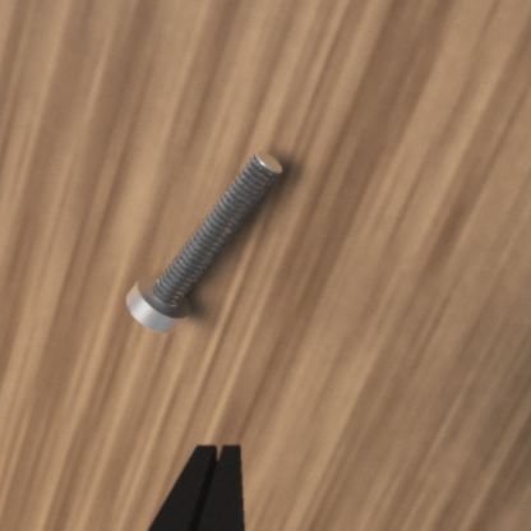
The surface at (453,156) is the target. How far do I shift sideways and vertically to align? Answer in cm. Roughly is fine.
right by 3, then up by 3
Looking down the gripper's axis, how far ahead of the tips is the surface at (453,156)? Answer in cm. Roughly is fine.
5
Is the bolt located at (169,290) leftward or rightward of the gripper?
left
